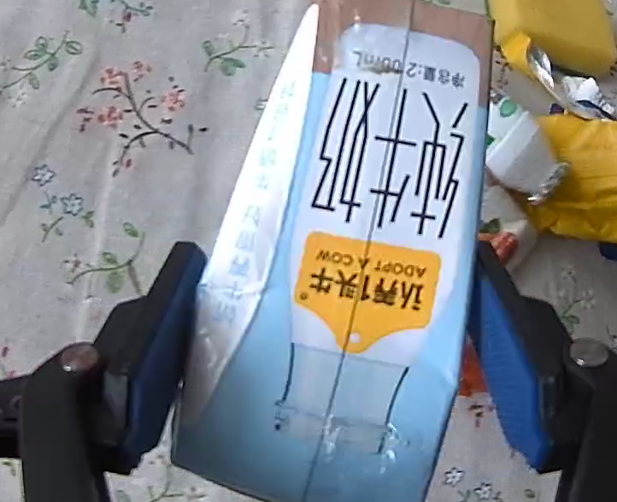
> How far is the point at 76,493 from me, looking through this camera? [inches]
approximately 2.2 in
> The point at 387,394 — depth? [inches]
approximately 3.8 in
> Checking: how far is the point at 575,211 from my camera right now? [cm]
approximately 23.5 cm
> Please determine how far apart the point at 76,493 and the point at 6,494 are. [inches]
approximately 6.1 in
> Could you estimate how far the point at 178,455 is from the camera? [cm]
approximately 9.6 cm
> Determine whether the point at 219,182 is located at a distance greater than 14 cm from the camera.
yep
